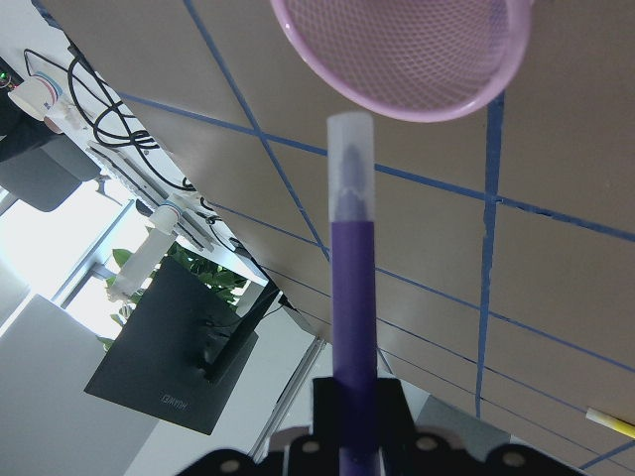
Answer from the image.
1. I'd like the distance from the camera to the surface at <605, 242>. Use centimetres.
34 cm
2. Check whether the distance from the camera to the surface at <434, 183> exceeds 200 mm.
Yes
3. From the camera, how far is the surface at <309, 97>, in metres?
0.38 m
